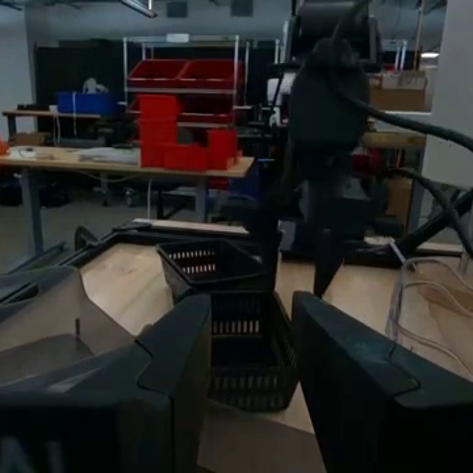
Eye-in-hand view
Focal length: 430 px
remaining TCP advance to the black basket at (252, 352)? About 27.9 centimetres.
